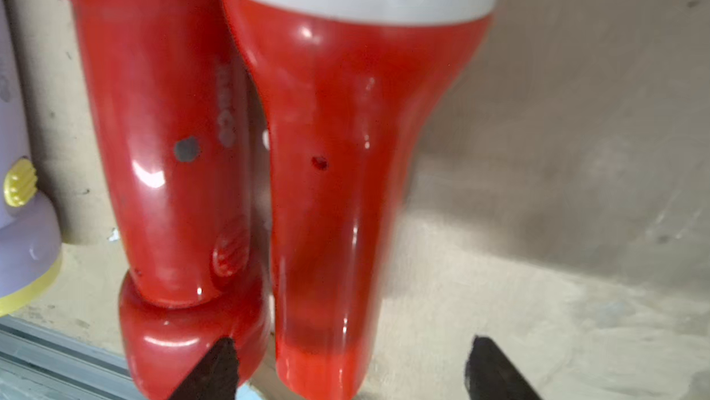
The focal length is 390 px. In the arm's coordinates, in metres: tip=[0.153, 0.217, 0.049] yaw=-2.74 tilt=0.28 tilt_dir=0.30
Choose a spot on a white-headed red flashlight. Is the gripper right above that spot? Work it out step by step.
White-headed red flashlight: pixel (346, 138)
Where the gripper would land: (362, 349)
Error right in the image ~ -0.003 m
Error up in the image ~ 0.058 m
Image right, in the arm's axes = (cos(yaw), sin(yaw)) = (cos(-2.74), sin(-2.74)) = (-0.920, -0.391)
Image up, in the arm's axes = (-sin(yaw), cos(yaw)) = (0.391, -0.920)
Move = error right * image right + error up * image up = -0.003 * (-0.920, -0.391) + 0.058 * (0.391, -0.920) = (0.025, -0.052) m
New position = tip + move = (0.153, 0.217) + (0.025, -0.052) = (0.178, 0.165) m
Distance to move = sqrt(0.025**2 + (-0.052)**2) = 0.058 m
Lined up (within 0.02 m)? 0.058 >= 0.02, so no
